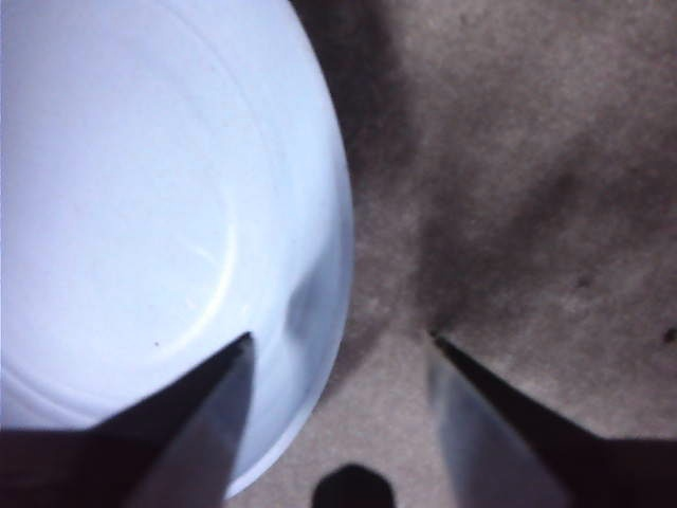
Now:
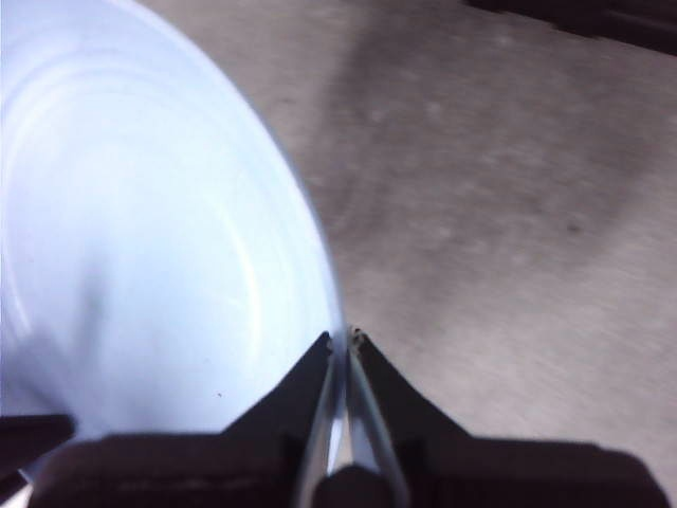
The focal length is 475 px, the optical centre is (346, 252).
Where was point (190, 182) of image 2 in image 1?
out of view
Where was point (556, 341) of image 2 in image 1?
out of view
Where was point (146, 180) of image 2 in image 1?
out of view
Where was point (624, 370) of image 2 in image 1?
out of view
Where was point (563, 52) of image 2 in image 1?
out of view
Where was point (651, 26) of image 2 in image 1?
out of view
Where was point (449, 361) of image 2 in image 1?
out of view
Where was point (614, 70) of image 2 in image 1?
out of view
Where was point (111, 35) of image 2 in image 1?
out of view
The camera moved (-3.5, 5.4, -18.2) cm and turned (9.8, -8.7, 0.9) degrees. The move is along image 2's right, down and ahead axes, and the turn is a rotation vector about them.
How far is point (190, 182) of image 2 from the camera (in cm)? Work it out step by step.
In image 1: out of view, so can't triangulate
Estimated depth: about 15.6 cm
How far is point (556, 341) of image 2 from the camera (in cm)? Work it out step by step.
In image 1: out of view, so can't triangulate
Estimated depth: about 29.6 cm
